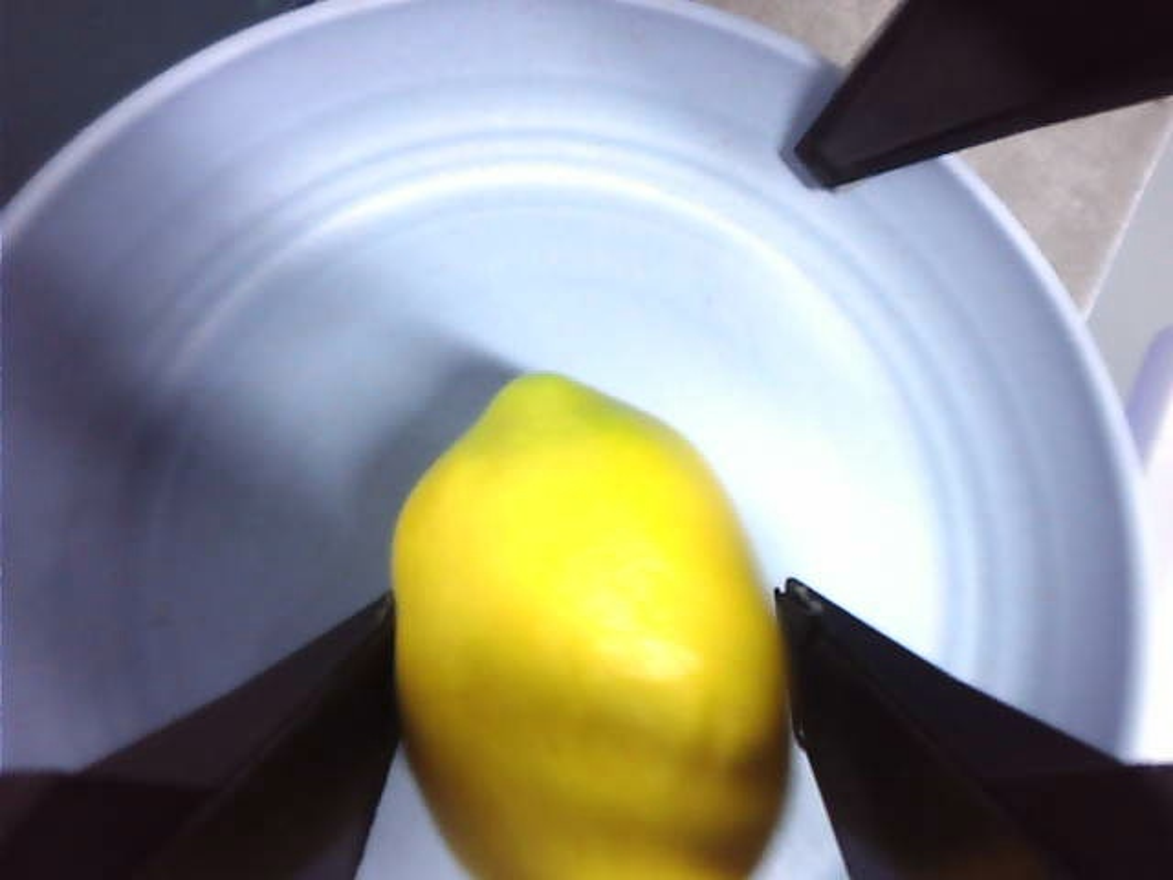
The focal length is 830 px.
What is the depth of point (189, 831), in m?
0.066
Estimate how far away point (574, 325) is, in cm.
17.8
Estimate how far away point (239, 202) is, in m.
0.168
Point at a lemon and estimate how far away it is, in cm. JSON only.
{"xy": [587, 633], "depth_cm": 9.8}
